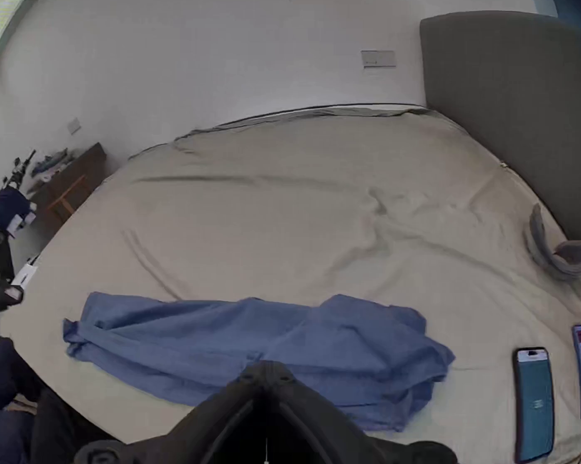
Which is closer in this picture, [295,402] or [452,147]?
[295,402]

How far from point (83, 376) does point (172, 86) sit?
153.2 centimetres

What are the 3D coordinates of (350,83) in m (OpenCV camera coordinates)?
(0.343, -0.826, 1.133)

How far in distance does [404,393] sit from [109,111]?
81.16 inches

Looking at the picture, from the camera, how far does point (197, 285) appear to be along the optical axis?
0.395 m

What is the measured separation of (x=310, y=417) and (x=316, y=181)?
1.828ft

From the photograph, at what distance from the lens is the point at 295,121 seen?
1048 mm

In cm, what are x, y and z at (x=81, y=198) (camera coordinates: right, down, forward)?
(-153.4, -32.1, 129.4)

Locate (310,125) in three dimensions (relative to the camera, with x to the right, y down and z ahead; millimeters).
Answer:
(93, -459, 960)

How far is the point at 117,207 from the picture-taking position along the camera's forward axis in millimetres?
788

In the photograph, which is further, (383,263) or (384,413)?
(383,263)

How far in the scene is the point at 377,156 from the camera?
0.639 meters

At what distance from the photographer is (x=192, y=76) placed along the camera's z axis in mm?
1142

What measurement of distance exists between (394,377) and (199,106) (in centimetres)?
157.3

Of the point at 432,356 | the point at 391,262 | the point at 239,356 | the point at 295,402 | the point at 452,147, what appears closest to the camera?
the point at 295,402

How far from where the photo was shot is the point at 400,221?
1.396 ft

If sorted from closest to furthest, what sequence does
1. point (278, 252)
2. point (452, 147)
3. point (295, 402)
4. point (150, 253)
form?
point (295, 402), point (278, 252), point (150, 253), point (452, 147)

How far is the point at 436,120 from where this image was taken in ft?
2.828

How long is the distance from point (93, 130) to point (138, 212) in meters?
1.427

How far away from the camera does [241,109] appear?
1.293 m

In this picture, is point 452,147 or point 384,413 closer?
point 384,413

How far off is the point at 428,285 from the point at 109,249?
2.577 ft

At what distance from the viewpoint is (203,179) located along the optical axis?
73.1 cm
